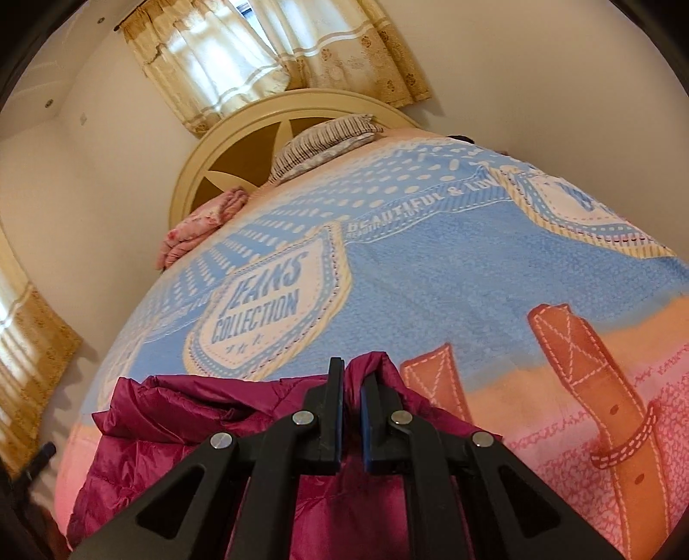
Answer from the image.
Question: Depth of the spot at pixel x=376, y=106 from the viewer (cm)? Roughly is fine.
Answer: 119 centimeters

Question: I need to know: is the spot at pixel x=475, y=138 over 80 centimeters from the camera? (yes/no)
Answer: yes

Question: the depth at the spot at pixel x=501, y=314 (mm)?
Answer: 192 millimeters

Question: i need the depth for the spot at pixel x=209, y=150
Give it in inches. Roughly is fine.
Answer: 51 inches

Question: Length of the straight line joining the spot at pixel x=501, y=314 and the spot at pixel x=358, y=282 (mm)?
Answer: 172 millimeters

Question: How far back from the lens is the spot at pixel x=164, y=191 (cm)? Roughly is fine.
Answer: 147 centimeters

